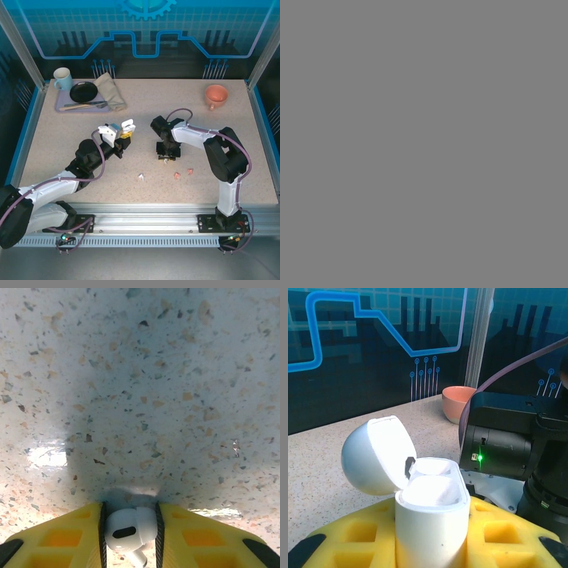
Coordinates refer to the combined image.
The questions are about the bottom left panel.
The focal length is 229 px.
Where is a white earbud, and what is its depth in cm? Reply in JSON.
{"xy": [128, 530], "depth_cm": 8.1}
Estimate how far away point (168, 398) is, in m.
0.071
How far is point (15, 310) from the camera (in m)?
0.063
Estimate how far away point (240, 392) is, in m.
0.069
